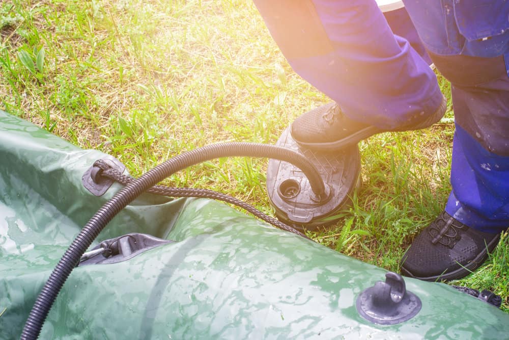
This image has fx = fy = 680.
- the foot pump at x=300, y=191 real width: 0.19 meters
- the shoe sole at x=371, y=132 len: 0.27 meters
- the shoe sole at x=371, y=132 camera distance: 1.25 meters
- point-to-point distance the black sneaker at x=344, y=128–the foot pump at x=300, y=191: 0.14 meters
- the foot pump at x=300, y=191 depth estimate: 1.27 meters
